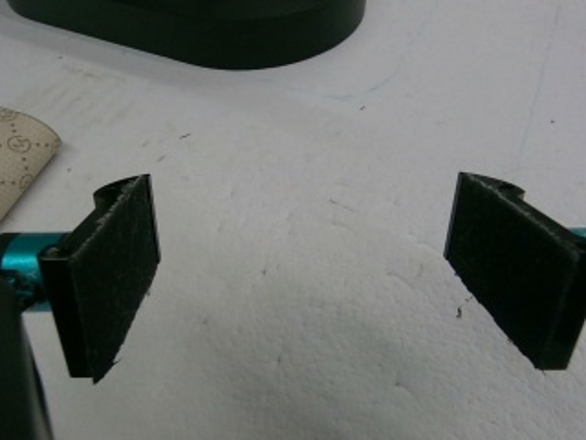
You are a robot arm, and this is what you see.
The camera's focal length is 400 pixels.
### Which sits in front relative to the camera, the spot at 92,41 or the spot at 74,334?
the spot at 74,334

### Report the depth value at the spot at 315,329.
0.136 m

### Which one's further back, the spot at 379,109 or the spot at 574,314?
the spot at 379,109

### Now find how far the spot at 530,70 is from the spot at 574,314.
0.194 m

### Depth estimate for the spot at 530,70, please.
0.223 m

